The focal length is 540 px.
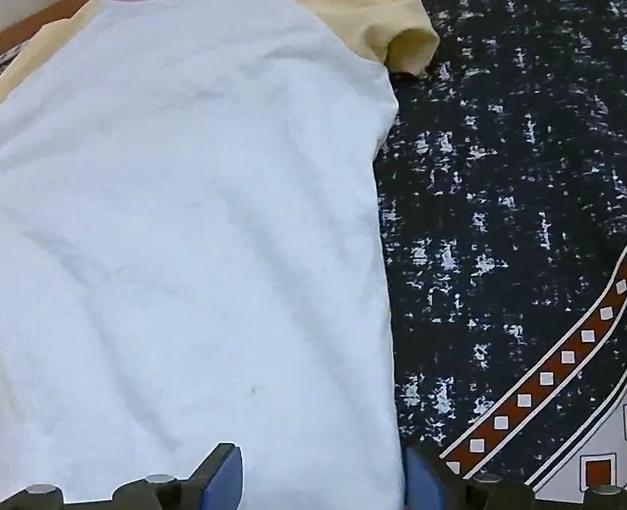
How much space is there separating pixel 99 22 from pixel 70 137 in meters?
0.139

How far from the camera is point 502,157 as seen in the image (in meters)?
0.212

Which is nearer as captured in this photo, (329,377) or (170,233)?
(329,377)

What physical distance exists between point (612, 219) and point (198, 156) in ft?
0.607

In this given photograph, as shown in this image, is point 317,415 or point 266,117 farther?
point 266,117

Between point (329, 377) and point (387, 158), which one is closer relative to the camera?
point (329, 377)

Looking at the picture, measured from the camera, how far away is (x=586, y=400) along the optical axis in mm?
152

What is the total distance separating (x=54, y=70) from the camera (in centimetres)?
35.7

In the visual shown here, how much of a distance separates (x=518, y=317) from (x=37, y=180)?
0.263 metres

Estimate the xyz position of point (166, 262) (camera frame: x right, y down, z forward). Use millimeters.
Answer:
(-63, 2, 227)

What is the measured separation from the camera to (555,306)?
0.172 m

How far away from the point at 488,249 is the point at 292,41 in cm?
15.9

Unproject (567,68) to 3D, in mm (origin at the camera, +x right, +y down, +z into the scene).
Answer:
(118, -92, 229)

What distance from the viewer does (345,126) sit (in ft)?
0.782

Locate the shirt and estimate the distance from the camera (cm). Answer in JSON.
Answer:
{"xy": [172, 232], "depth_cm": 23.6}

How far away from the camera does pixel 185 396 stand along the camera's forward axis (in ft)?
0.630

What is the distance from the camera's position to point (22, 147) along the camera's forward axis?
303 millimetres

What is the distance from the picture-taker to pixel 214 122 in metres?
0.268
